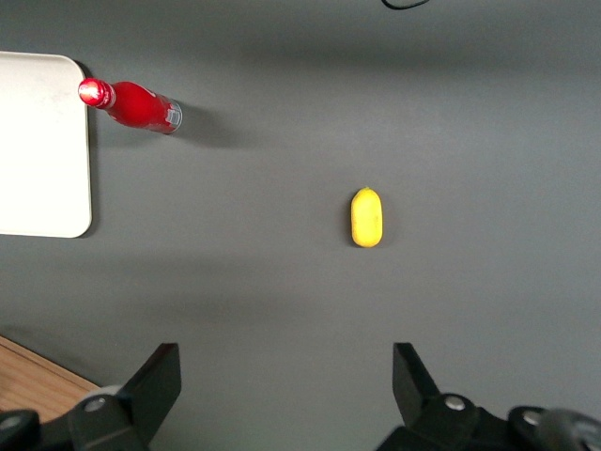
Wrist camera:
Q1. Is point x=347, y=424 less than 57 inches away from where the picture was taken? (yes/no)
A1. yes

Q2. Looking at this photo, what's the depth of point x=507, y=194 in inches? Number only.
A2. 22.0

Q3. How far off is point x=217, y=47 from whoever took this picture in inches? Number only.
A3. 20.5

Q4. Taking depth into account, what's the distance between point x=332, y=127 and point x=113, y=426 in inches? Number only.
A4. 19.6

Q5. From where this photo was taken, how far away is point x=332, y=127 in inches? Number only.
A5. 21.2

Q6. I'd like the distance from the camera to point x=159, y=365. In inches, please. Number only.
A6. 4.9

